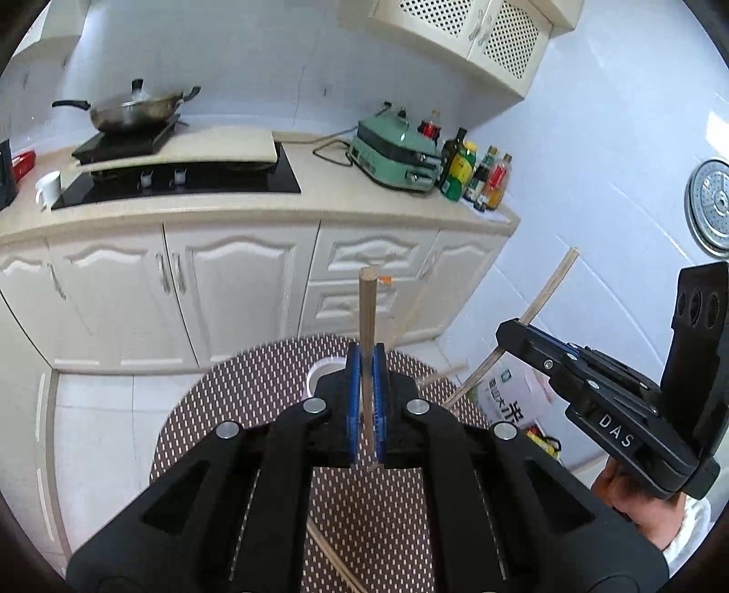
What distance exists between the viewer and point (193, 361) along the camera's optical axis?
90.4cm

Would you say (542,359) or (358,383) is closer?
(358,383)

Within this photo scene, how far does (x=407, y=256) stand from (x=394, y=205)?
0.620 feet

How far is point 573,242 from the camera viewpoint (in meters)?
0.812

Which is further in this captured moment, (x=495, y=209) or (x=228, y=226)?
(x=495, y=209)

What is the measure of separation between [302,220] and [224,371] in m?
0.416

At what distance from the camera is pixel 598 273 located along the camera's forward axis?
0.728 m

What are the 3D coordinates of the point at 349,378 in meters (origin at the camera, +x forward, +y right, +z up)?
(0.093, -0.006, -0.033)

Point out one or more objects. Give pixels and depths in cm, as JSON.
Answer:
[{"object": "dotted round table", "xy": [255, 402], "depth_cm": 36.9}]

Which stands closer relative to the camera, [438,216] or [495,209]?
[438,216]

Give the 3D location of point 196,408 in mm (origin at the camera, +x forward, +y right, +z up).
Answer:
(325, -246, -184)

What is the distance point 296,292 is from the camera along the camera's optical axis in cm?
84.8

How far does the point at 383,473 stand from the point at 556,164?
112.3cm

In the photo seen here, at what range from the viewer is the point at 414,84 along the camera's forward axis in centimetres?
100.3

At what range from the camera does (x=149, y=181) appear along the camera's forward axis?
51.6cm

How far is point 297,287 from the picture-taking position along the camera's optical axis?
0.836m

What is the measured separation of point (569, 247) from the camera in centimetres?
83.0

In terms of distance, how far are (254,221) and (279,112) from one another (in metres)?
0.605
